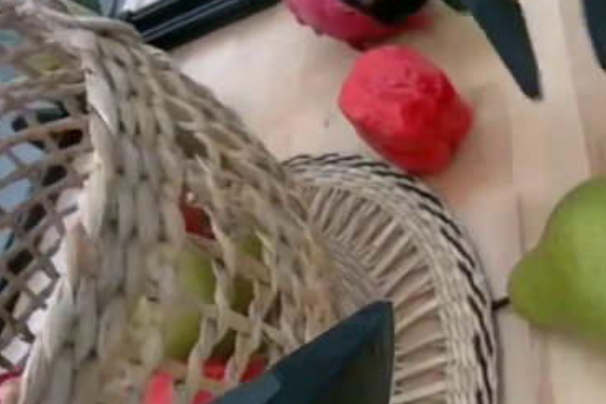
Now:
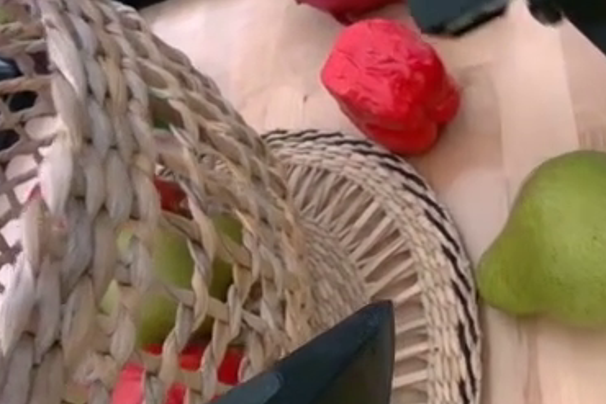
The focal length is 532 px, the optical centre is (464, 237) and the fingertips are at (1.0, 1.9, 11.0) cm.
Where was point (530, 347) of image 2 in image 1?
[542, 356]
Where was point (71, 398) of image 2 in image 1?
[106, 402]
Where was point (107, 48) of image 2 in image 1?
[138, 88]
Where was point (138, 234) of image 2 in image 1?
[165, 255]
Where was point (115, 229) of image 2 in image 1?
[145, 250]
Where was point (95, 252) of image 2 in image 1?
[127, 271]
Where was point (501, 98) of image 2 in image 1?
[511, 116]
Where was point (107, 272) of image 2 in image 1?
[137, 289]
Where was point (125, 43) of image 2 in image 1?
[154, 82]
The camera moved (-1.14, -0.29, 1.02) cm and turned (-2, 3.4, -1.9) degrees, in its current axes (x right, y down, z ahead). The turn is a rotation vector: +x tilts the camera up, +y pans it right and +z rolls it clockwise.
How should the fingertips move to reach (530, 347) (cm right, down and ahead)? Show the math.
In image 1: (542, 356)
Lens distortion: small
Without the rotation = (542, 356) rotated by (2, -3.4, 1.9) degrees = (506, 338)
Shift in x = 506 − 530 = -24 px
Pixels from centre = 506 − 464 = 42 px
Depth = (focal length × move right − pixels from centre × move ahead) ÷ shift = (532 × (-1.14) − 42 × 1.02) ÷ (-24) = (-606.48 − 42.84) ÷ (-24) = -649.32 ÷ (-24) = 27.1 cm
Right of the camera = (x − centre x) × depth ÷ focal length = (530 − 464) × 27.1 ÷ 532 = 3.4 cm
Down from the camera = (y − centre y) × depth ÷ focal length = (347 − 237) × 27.1 ÷ 532 = 5.6 cm
From the fingertips = (right, down, depth) − fingertips = (3.4, 5.6, 27.1) − (1.0, 1.9, 11.0) = (2.4, 3.7, 16.1) cm
Between the fingers? no
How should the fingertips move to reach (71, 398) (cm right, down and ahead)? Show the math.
In image 1: (106, 402)
Lens distortion: small
Without the rotation = (106, 402) rotated by (2, -3.4, 1.9) degrees = (57, 376)
Shift in y = 376 − 398 = -22 px
Pixels from centre = 376 − 237 = 139 px
Depth = (focal length × move down − pixels from centre × move ahead) ÷ shift = (532 × (-0.29) − 139 × 1.02) ÷ (-22) = (-154.28 − 141.78) ÷ (-22) = -296.06 ÷ (-22) = 13.5 cm
Right of the camera = (x − centre x) × depth ÷ focal length = (71 − 464) × 13.5 ÷ 532 = -10.0 cm
Down from the camera = (y − centre y) × depth ÷ focal length = (398 − 237) × 13.5 ÷ 532 = 4.1 cm
From the fingertips = (right, down, depth) − fingertips = (-10.0, 4.1, 13.5) − (1.0, 1.9, 11.0) = (-11.0, 2.2, 2.5) cm
Between the fingers? no
